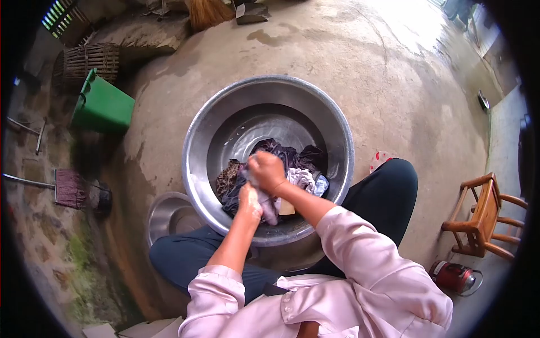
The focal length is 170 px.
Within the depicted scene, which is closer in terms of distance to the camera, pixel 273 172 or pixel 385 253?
pixel 385 253

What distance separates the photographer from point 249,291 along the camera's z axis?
31.4cm

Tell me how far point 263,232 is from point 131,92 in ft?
5.298

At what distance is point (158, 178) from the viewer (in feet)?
2.744

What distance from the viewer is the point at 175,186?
821 mm

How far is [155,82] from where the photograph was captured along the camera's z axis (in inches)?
42.15

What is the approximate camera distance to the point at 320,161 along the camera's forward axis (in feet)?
2.365

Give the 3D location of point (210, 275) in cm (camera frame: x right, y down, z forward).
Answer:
(-11.6, 23.3, 27.3)

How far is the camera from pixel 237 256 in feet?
1.092

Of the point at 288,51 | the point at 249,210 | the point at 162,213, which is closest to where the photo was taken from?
the point at 249,210

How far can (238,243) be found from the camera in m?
0.347

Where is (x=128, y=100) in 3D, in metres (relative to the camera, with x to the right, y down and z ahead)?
(-1.165, -0.481, 1.024)

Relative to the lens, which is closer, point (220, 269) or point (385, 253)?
point (385, 253)

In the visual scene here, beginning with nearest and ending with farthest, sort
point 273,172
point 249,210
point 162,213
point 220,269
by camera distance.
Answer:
1. point 220,269
2. point 249,210
3. point 273,172
4. point 162,213

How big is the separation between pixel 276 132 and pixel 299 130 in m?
0.107

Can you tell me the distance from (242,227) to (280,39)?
44.36 inches

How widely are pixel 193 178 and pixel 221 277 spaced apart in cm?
45.3

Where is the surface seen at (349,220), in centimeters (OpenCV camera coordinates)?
(16.3, 12.4, 31.0)

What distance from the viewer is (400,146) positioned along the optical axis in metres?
0.693

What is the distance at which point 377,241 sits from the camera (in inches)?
9.69

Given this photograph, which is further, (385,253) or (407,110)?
(407,110)

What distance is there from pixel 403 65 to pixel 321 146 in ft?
3.054

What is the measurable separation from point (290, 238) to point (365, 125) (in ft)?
2.085
